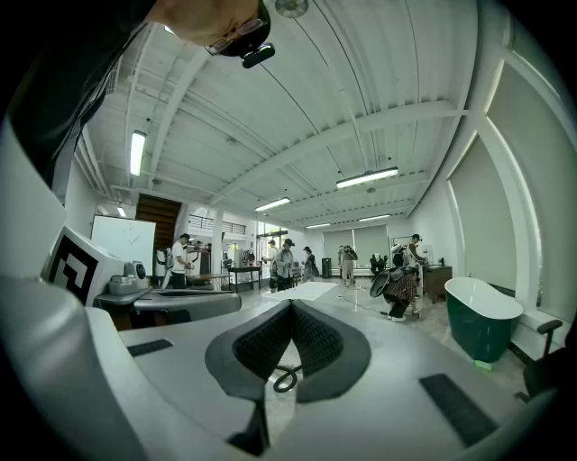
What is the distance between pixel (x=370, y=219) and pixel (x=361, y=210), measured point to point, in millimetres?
478 mm
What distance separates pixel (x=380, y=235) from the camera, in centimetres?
498.8 cm
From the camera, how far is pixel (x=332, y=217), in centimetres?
547.4 cm
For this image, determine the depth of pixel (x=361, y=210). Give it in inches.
191.1 in
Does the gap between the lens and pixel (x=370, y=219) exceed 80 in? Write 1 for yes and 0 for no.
1
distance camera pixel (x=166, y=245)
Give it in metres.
3.675 m
